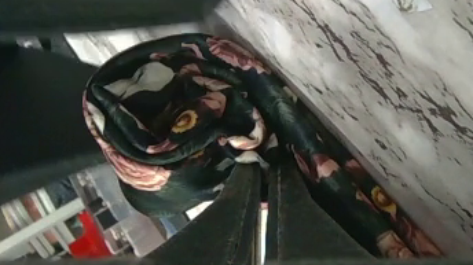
Laterally, the fabric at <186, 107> lies away from the gripper tips by 21 mm left.
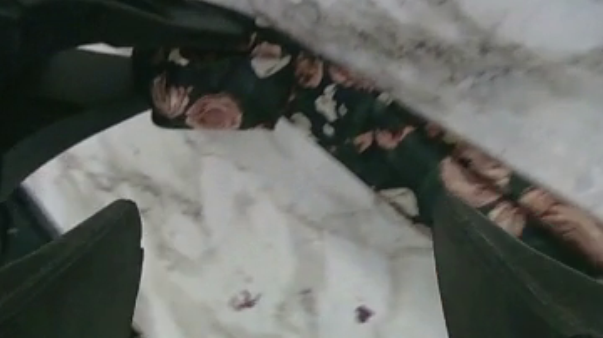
Laterally, the fabric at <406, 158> lies away from the gripper tips by 44 mm right.
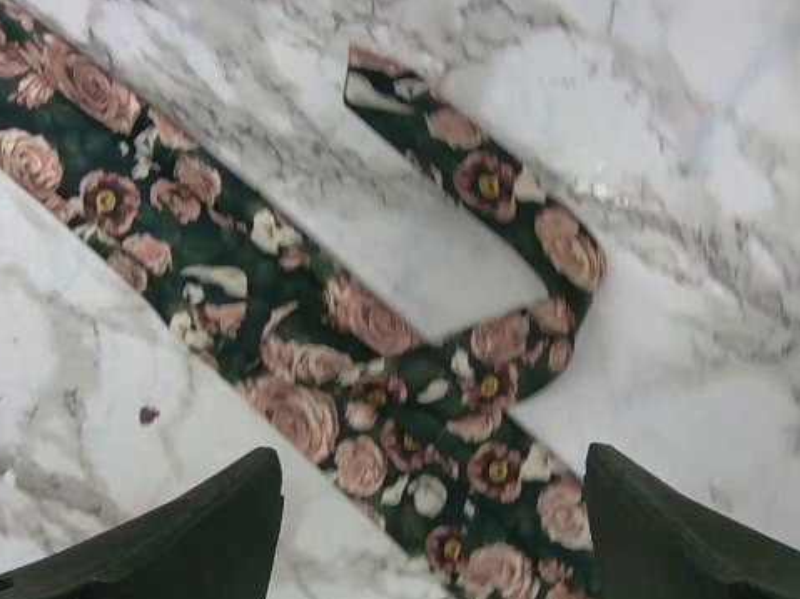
Laterally, the fabric at <393, 411> lies away from the gripper tips by 19 mm left.
